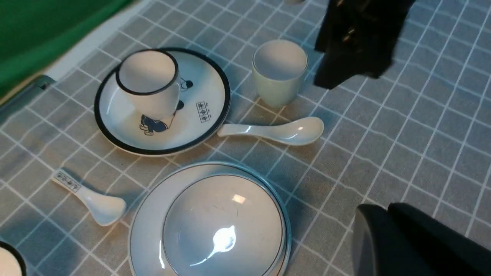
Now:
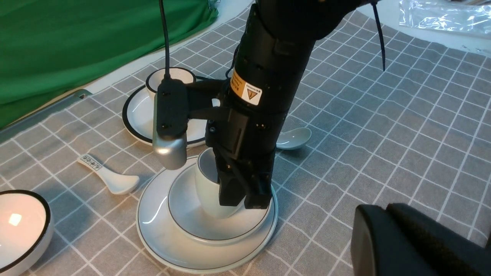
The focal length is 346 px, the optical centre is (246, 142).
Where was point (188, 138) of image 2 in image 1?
[178, 138]
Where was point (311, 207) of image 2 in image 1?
[328, 221]
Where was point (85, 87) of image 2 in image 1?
[45, 72]
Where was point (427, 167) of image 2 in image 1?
[457, 155]
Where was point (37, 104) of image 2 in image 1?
out of view
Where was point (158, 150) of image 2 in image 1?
moved
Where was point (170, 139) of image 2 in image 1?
moved
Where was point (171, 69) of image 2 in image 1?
[146, 55]
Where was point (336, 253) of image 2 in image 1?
out of view
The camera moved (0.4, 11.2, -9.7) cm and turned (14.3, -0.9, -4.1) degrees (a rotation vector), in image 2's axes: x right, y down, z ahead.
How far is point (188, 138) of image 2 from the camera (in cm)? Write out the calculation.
In image 1: (178, 138)
Lens distortion: small
Without the rotation = (178, 138) rotated by (-14.3, 0.9, 4.1) degrees = (179, 221)
Disparity in y = 221 - 138 = 83 px
Pixels from centre = 221 - 142 = 79 px
Depth = (focal length × move down - pixels from centre × move ahead) / disparity = (346 × 11.2 - 79 × (-9.7)) / 83 = (3875.2 - (-766.3)) / 83 = 4641.5 / 83 = 55.9 cm
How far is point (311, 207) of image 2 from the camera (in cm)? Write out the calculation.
In image 1: (328, 221)
Lens distortion: small
Without the rotation = (328, 221) rotated by (-14.3, 0.9, 4.1) degrees = (332, 327)
Disparity in y = 327 - 207 = 120 px
Pixels from centre = 327 - 142 = 185 px
Depth = (focal length × move down - pixels from centre × move ahead) / disparity = (346 × 11.2 - 185 × (-9.7)) / 120 = (3875.2 - (-1794.5)) / 120 = 5669.7 / 120 = 47.2 cm
